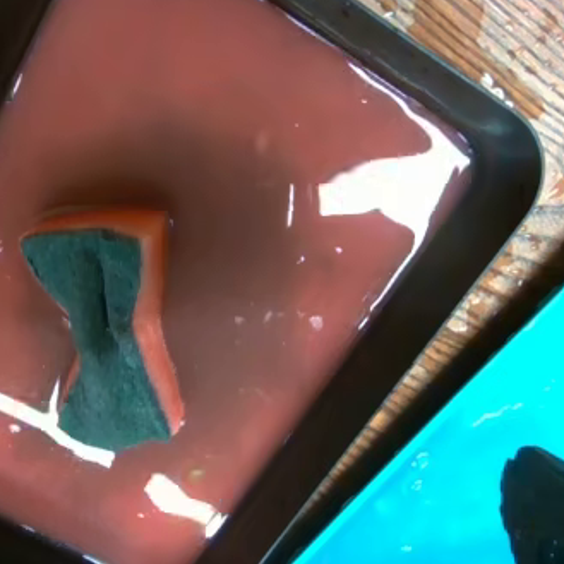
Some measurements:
1. Estimate the left/right move needed to align the gripper with the red tray @ column 251, row 222.
0.7 cm right
2. Along the direction of approach, how far does the red tray @ column 251, row 222 lie ahead of the tips?
14.3 cm
